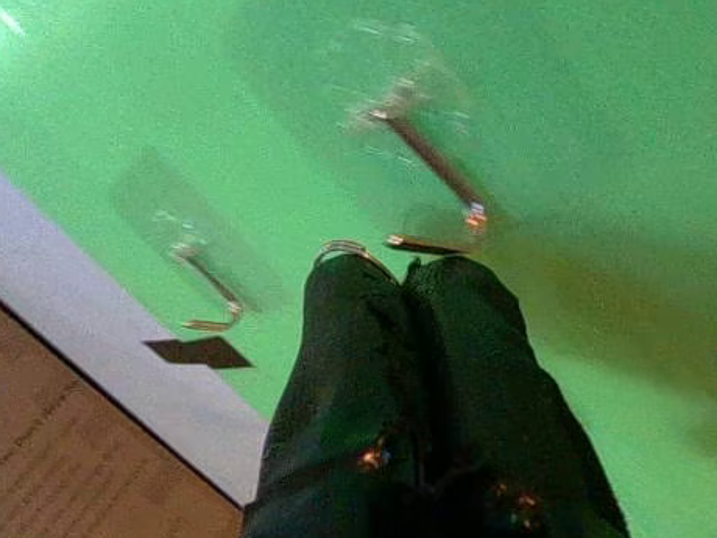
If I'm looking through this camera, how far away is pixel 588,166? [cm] 9.3
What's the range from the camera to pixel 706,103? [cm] 7.8
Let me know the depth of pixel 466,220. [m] 0.112
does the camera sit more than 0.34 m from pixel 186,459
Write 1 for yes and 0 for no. 1
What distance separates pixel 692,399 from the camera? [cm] 12.1
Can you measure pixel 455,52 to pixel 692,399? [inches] 3.2
